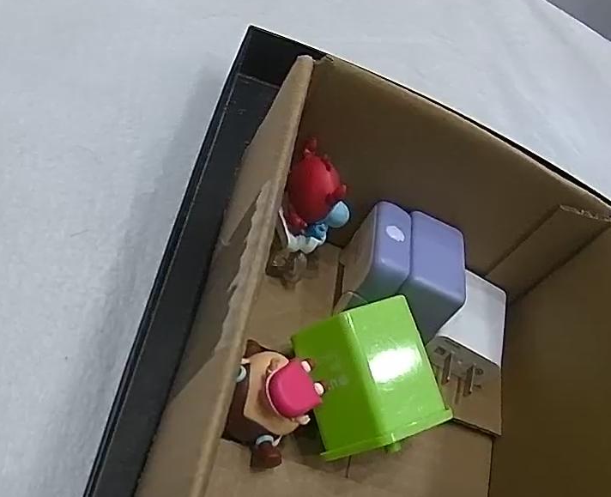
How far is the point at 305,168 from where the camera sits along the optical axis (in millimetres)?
254

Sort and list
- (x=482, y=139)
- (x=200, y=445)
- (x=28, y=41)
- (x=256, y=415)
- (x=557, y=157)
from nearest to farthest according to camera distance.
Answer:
(x=200, y=445), (x=256, y=415), (x=482, y=139), (x=28, y=41), (x=557, y=157)

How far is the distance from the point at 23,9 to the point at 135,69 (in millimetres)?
84

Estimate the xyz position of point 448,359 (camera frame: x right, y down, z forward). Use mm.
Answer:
(64, 47, 279)

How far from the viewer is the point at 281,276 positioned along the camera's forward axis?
0.895 feet

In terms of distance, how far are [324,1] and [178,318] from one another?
29.1cm

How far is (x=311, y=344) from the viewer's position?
0.23 meters

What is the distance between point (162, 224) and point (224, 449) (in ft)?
0.36

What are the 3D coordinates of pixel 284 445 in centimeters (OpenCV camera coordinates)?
(-0.7, 7.3, 23.5)

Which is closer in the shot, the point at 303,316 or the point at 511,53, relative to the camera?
the point at 303,316

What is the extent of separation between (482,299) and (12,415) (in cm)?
20.9

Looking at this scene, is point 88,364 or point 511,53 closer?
point 88,364

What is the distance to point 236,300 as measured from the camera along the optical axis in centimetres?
17.2

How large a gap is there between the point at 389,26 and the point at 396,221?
0.25 m

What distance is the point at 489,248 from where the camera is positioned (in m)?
0.29

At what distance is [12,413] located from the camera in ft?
0.71

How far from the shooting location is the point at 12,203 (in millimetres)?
265

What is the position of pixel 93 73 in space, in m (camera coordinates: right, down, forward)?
(-0.108, -0.097, 0.324)

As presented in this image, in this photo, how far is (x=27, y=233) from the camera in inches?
10.20

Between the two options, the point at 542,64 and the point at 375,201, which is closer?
the point at 375,201

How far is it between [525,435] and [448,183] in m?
0.11

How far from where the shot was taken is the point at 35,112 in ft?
0.97

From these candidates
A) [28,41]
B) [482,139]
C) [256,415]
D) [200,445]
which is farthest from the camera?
[28,41]
